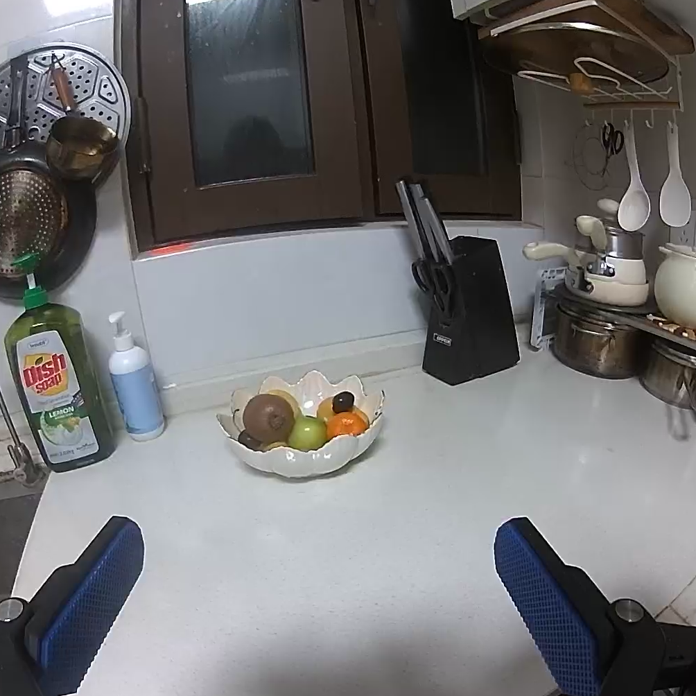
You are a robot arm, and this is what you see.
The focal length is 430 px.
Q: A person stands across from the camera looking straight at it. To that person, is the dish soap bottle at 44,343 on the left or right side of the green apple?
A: right
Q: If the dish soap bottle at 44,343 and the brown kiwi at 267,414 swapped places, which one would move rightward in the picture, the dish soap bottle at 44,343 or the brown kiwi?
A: the dish soap bottle
